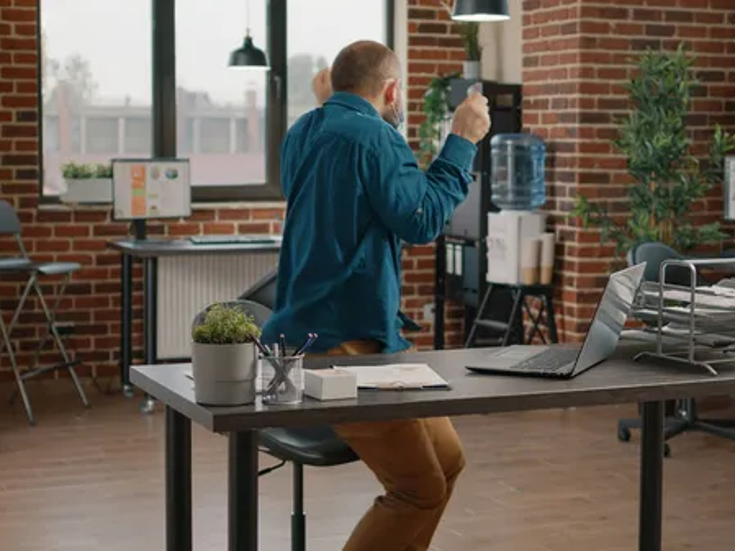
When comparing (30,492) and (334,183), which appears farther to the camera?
(30,492)

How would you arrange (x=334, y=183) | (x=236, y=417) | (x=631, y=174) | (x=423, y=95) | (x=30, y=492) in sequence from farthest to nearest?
(x=423, y=95), (x=631, y=174), (x=30, y=492), (x=334, y=183), (x=236, y=417)

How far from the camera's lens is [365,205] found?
348 centimetres

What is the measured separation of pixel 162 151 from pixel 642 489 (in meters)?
5.08

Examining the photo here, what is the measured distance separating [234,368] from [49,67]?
18.1 ft

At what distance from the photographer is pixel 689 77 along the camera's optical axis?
766 cm

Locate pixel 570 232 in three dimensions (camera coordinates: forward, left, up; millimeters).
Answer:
(7531, -1061, 223)

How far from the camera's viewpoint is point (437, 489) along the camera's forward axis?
341 centimetres

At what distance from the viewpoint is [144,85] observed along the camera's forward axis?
8279mm

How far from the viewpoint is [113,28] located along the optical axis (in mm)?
8146

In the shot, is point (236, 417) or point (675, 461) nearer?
point (236, 417)

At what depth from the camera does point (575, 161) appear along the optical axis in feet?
24.5

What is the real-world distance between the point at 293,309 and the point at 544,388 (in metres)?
0.70

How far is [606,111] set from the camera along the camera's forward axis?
295 inches

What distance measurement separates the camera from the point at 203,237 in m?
7.79

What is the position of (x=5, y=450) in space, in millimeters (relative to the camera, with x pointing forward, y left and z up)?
(6421, 1610, -779)

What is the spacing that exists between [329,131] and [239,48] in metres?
4.66

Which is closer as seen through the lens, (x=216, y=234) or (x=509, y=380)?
(x=509, y=380)

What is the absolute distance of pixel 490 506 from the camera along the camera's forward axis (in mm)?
5397

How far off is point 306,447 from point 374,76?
3.16ft

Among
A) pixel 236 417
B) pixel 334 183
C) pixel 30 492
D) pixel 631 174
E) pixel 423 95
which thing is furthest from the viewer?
pixel 423 95

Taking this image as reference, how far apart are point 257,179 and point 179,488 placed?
5473 millimetres

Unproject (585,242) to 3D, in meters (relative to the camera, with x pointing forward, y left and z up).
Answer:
(7.45, -1.13, 0.17)
